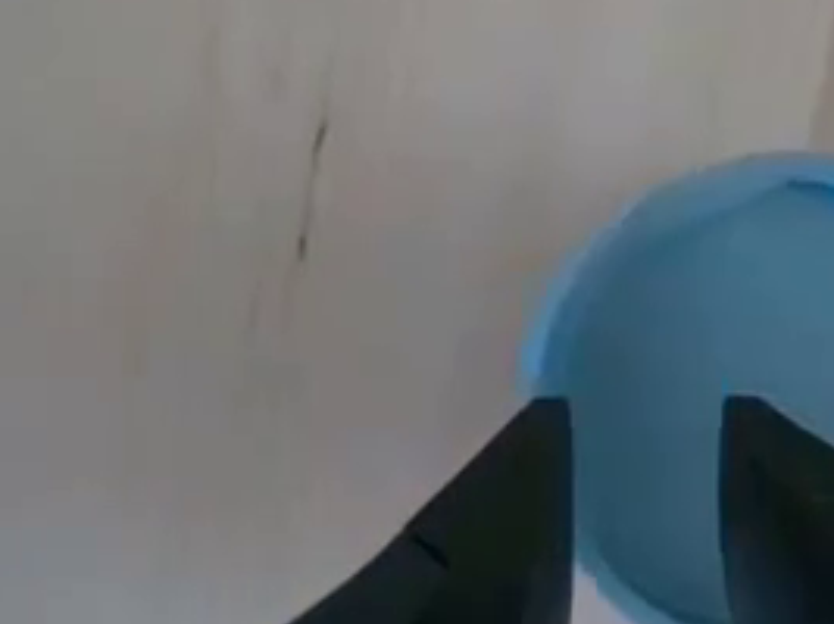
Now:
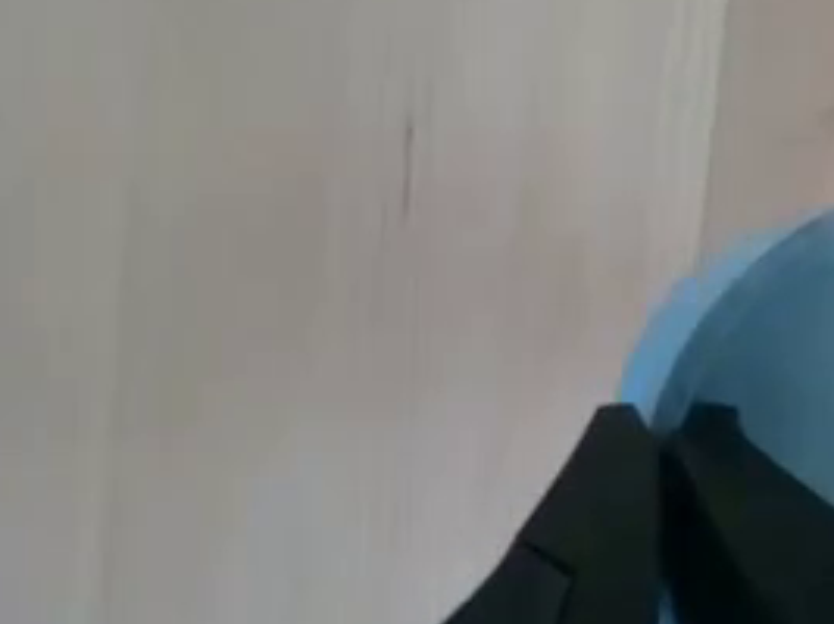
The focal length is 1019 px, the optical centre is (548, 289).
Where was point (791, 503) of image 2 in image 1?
on the gripper
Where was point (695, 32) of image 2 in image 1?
[785, 41]
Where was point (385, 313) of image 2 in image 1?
[244, 438]
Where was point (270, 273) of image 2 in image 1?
[60, 353]
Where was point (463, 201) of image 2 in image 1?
[391, 268]
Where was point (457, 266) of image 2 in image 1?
[370, 373]
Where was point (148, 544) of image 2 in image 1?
out of view
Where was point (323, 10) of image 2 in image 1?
out of view
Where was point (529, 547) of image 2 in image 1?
on the gripper
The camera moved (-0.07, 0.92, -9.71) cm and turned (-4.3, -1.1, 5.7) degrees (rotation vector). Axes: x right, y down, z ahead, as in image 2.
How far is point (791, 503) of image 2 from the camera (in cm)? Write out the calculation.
Same point in image 1: it moves with the camera, so can't triangulate
Depth ≈ 8.0 cm
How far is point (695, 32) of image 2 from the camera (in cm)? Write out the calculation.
Same point in image 1: (785, 41)
Lens distortion: small
Corrected for the turn = (785, 41) rotated by (4.3, 1.1, -5.7) degrees = (781, -67)
Shift in y = -67 - 32 = -99 px
Pixels from centre = -67 - 289 = -356 px
Depth = (focal length · move down - pixels from centre · move ahead) / shift = (1019 · 0.92 - (-356) · (-9.71)) / (-99) = (937.48 - 3456.76) / (-99) = -2519.28 / (-99) = 25.4 cm
